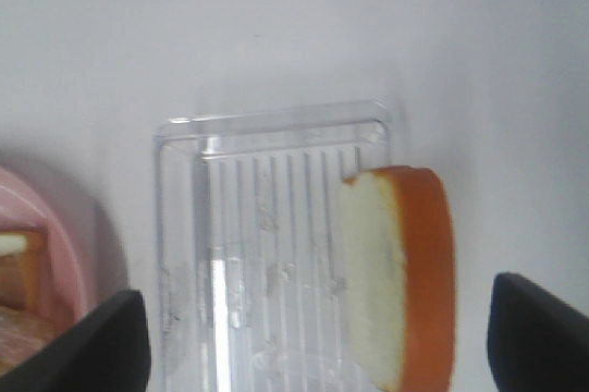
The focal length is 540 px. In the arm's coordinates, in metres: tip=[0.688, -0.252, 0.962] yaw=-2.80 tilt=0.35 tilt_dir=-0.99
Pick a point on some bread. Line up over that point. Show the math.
Bread: at (396, 218)
Where the gripper would land: (330, 219)
Error right in the image ≈ 0.029 m
Error up in the image ≈ 0.014 m
Image right, in the arm's axes = (cos(yaw), sin(yaw)) = (cos(-2.80), sin(-2.80)) = (-0.942, -0.335)
Image up, in the arm's axes = (-sin(yaw), cos(yaw)) = (0.335, -0.942)
Move = error right × image right + error up × image up = 0.029 × (-0.942, -0.335) + 0.014 × (0.335, -0.942) = (-0.023, -0.023) m
Goal = tip + move = (0.688, -0.252) + (-0.023, -0.023) = (0.665, -0.275) m
Distance to move = √((-0.023)² + (-0.023)²) = 0.033 m
Lined up to begin with (within 0.02 m)? 0.033 ≥ 0.02, so no
